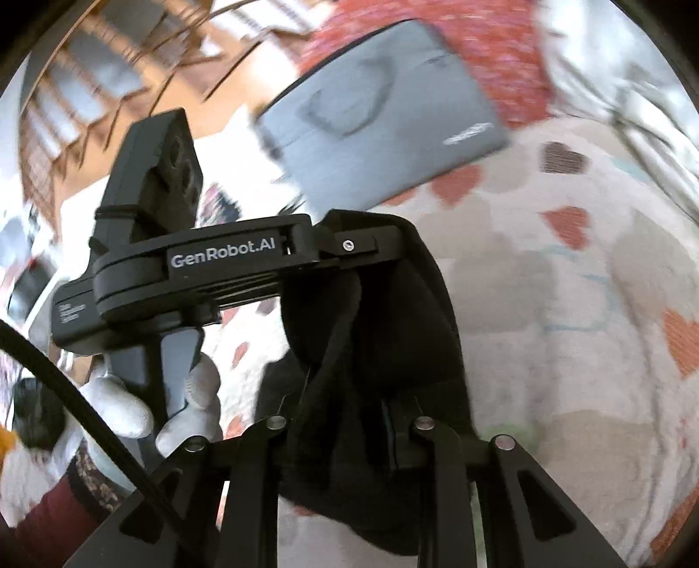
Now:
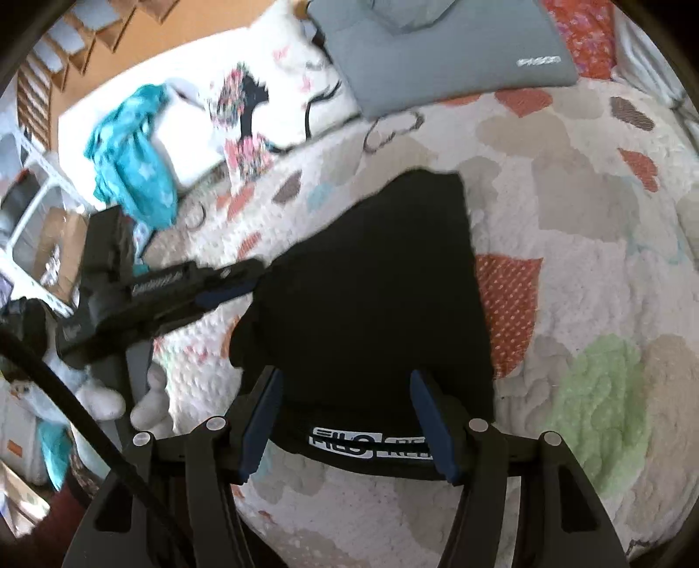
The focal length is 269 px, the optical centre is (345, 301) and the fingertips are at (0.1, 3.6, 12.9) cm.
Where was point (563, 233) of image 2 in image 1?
[473, 336]
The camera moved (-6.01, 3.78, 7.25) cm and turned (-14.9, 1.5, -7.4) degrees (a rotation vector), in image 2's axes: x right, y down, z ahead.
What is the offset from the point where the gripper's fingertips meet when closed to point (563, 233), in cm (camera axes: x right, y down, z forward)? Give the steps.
Same point in image 1: (473, 336)
Lens distortion: too large to triangulate
Estimated depth ≈ 14.9 cm
Right of the camera ≈ 16.6 cm
Down from the camera ≈ -5.1 cm
From the fingertips = (right, down, depth) - fingertips = (16.6, -5.1, 14.9) - (0.1, 3.6, 12.9) = (16.5, -8.7, 2.0) cm
Between the fingers? no
